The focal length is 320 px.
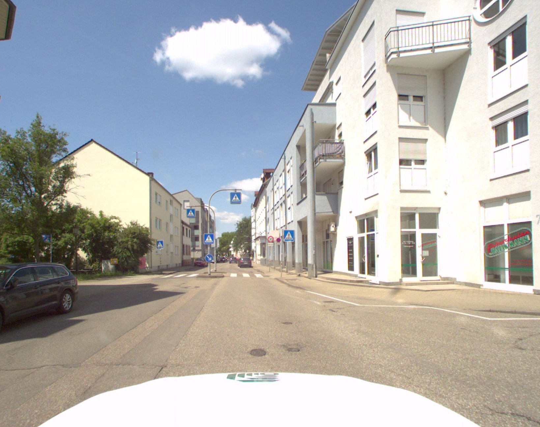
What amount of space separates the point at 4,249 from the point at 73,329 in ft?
88.0

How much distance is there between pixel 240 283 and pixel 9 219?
15933mm

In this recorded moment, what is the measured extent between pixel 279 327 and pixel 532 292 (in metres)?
9.40

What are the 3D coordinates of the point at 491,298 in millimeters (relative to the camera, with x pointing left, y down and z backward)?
(-6910, 2669, -10309)

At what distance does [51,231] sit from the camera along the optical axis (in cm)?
2190

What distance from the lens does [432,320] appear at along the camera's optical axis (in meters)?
7.36

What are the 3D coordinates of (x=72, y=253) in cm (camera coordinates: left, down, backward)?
(1770, 348, -2719)

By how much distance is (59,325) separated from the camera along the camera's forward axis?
698 cm

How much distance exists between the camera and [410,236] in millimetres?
16551

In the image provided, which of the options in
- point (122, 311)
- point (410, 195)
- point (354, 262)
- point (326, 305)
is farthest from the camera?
point (354, 262)

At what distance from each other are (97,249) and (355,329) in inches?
1037

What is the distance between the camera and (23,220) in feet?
63.7

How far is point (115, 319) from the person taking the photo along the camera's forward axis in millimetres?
7530

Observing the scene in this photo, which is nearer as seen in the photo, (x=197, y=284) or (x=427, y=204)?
(x=427, y=204)

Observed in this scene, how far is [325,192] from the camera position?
75.8 feet

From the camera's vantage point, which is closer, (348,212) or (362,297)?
(362,297)

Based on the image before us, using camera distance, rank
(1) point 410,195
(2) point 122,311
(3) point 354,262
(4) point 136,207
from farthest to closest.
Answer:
(4) point 136,207, (3) point 354,262, (1) point 410,195, (2) point 122,311

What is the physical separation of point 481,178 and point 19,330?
51.5ft

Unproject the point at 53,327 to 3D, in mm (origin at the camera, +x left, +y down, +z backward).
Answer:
(5053, 2600, -6855)

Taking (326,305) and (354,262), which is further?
(354,262)

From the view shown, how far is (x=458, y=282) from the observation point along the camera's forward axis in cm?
1384

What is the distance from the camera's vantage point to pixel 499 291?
38.5 ft

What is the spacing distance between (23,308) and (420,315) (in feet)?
31.1
